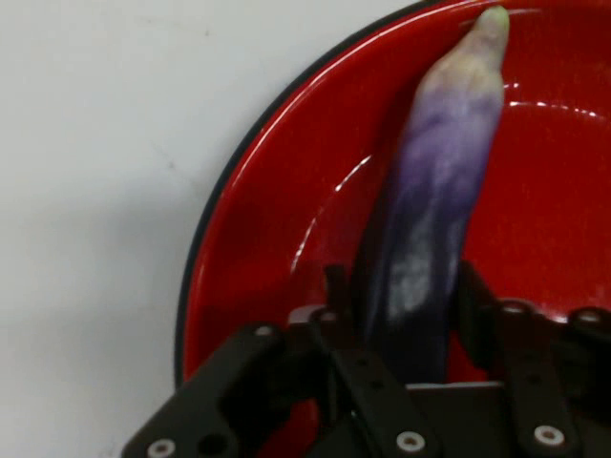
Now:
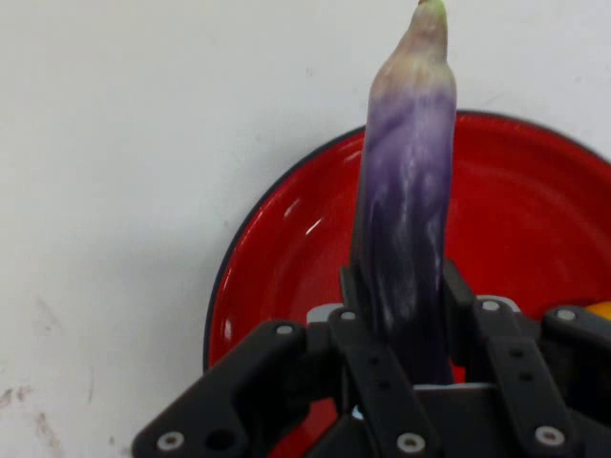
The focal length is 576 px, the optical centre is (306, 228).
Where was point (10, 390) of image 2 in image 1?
out of view
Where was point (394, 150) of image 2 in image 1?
moved
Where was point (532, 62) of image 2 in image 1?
out of view
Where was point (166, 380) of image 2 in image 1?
[97, 399]
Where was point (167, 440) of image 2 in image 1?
on the gripper
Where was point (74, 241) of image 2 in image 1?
out of view
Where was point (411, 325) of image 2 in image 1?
moved
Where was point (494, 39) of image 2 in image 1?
out of view
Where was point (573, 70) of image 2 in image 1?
out of view
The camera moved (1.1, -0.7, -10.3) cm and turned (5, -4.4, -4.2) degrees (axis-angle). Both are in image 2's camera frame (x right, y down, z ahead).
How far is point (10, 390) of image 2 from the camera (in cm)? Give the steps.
Same point in image 1: out of view, so can't triangulate
Depth ≈ 32.2 cm
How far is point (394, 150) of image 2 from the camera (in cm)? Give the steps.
Same point in image 1: it moved, so can't triangulate
Depth ≈ 16.0 cm
